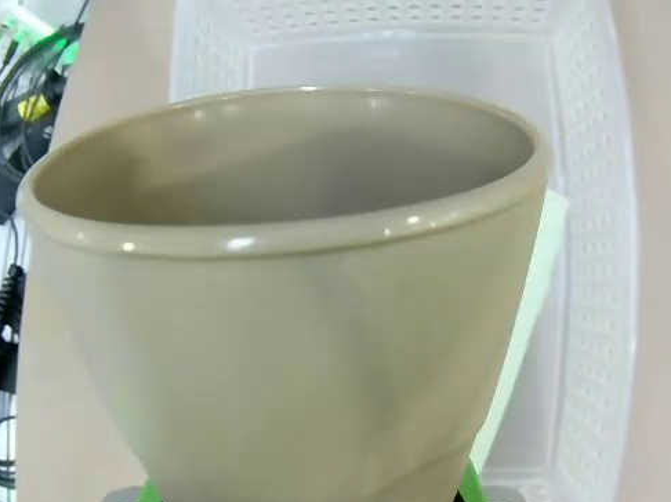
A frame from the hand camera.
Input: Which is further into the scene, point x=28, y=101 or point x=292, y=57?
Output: Point x=28, y=101.
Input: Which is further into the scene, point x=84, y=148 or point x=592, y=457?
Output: Point x=592, y=457.
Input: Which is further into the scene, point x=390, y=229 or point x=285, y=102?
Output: Point x=285, y=102.
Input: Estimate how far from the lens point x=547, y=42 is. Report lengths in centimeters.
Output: 29.9cm.
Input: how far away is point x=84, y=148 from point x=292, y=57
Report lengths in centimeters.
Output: 25.5cm.
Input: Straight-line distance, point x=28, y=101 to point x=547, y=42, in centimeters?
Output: 56.6cm.
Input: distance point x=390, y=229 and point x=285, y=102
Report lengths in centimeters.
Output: 7.5cm.
